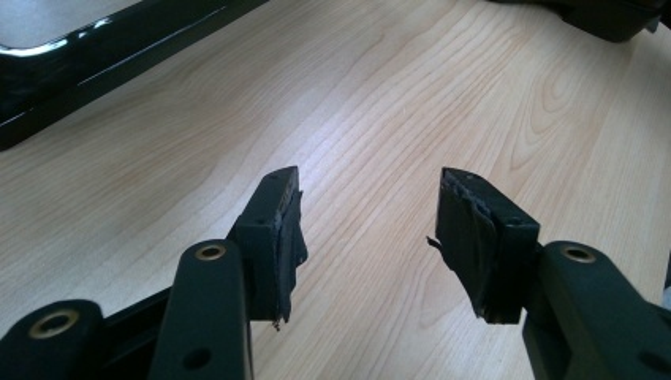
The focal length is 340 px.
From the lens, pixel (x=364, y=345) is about 15.8 cm away.
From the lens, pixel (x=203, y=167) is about 16.9 cm away.
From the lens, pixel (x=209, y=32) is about 20.2 cm away.
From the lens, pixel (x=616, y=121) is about 29.2 cm away.
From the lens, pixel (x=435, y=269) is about 18.4 cm away.
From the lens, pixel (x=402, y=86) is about 23.3 cm away.
